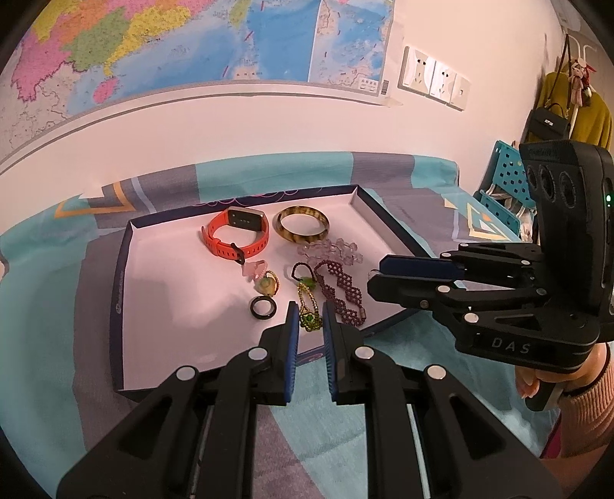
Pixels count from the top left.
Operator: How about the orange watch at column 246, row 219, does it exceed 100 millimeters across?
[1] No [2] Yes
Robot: 1
